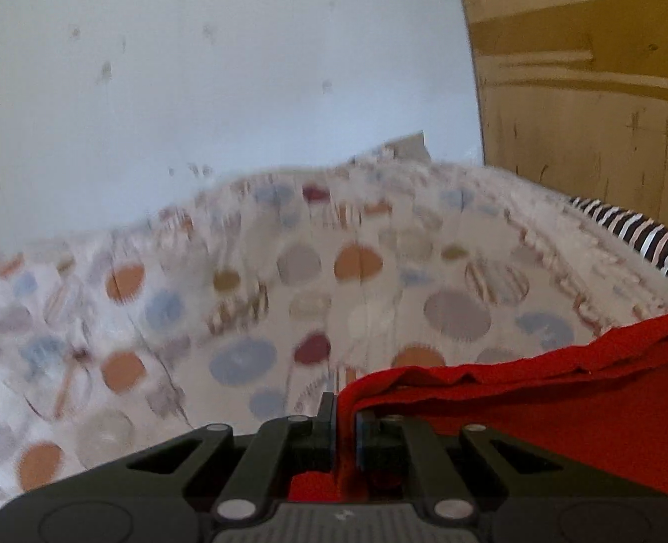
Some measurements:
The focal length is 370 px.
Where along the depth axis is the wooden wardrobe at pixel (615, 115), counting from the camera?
about 69.7 centimeters
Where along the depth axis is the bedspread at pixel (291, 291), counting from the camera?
about 42.2 centimeters
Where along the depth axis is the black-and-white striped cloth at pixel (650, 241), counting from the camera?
about 47.4 centimeters
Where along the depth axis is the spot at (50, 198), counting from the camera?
about 109.4 centimeters
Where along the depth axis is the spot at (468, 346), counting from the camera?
about 31.5 centimeters
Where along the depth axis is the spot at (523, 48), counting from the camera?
about 94.3 centimeters
